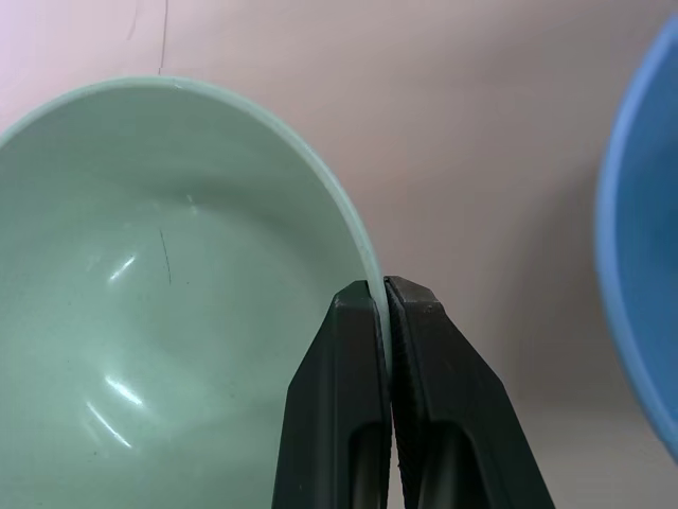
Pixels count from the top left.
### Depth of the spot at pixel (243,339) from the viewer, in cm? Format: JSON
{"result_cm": 13.4}

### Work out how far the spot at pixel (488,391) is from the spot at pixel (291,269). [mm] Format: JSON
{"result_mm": 75}

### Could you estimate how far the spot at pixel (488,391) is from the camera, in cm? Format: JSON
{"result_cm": 6.3}

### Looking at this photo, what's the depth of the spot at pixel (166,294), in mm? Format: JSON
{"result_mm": 140}

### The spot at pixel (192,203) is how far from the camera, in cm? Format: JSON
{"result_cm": 13.1}

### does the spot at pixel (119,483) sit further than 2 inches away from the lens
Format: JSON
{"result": true}

